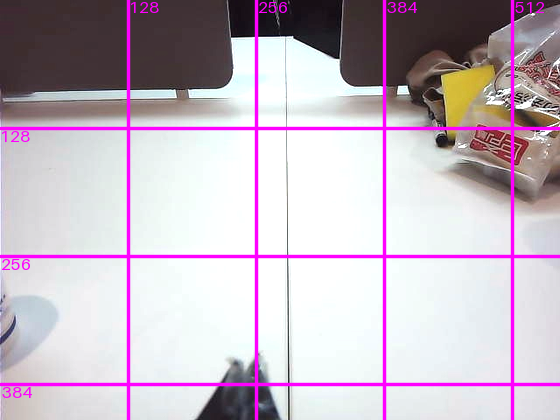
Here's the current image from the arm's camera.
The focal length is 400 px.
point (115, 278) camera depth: 33.6 centimetres
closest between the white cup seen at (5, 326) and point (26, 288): The white cup seen at (5, 326)
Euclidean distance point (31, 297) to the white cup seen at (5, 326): 4.5 centimetres
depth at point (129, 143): 59.2 centimetres
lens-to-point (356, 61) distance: 73.7 centimetres
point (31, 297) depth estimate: 31.8 centimetres
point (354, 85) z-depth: 76.3 centimetres
